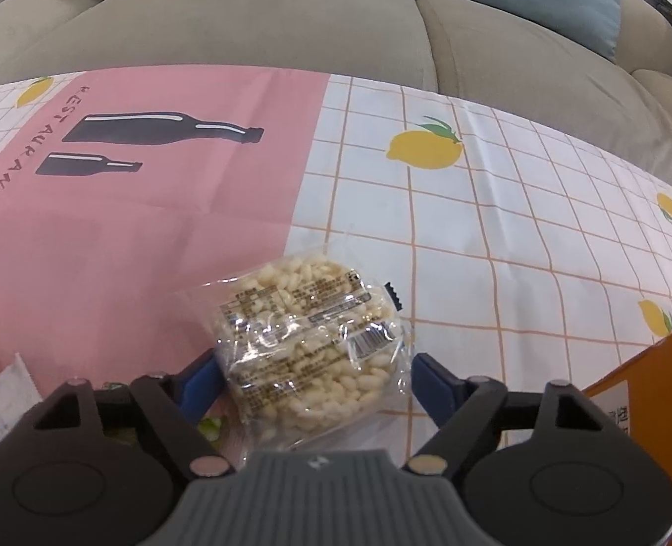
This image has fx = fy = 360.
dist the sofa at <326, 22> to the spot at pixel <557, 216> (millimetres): 375
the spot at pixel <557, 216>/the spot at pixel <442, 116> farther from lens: spot at pixel <442, 116>
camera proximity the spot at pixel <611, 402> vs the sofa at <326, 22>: spot at pixel <611, 402>
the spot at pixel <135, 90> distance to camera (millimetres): 283
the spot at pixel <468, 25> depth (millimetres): 492
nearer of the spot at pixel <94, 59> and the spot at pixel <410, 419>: spot at pixel <410, 419>
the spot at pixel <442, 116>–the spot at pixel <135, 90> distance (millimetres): 286
